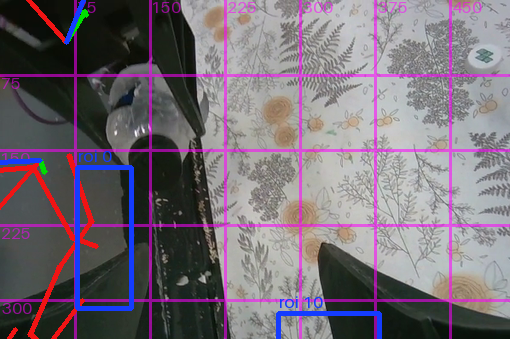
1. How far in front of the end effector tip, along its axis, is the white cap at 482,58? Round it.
10 inches.
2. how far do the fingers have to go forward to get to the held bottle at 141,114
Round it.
4 inches.
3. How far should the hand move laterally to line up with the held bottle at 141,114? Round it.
Left 2 inches.
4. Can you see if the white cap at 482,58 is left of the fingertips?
No.
